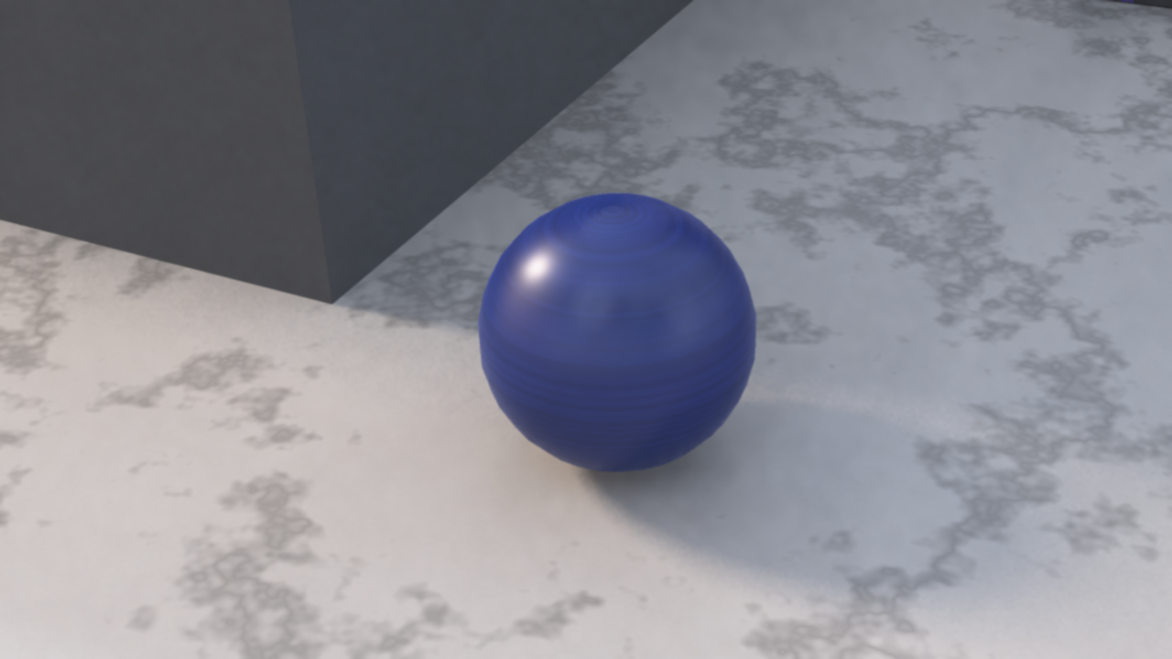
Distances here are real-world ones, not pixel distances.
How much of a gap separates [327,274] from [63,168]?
6.2cm

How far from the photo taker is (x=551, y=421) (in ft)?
0.79

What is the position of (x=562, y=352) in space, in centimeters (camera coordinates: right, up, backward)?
(-0.3, -0.3, -23.5)

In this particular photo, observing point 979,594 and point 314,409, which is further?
point 314,409

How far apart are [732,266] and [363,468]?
0.07m

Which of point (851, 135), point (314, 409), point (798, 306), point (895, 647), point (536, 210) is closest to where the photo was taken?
point (895, 647)

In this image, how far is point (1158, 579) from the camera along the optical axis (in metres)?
0.23

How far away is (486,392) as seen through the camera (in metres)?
0.28

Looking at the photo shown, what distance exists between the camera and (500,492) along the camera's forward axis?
256 millimetres

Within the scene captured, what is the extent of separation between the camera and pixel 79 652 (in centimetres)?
23.0

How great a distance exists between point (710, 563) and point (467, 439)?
4.9cm

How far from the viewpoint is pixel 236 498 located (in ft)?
0.85

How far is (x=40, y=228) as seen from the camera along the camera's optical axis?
13.18 inches

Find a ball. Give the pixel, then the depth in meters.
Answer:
(617, 332), 0.233 meters

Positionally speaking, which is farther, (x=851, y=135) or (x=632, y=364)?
(x=851, y=135)

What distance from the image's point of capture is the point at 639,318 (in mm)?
233

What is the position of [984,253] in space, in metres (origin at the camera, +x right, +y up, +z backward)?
(0.075, 0.014, -0.312)
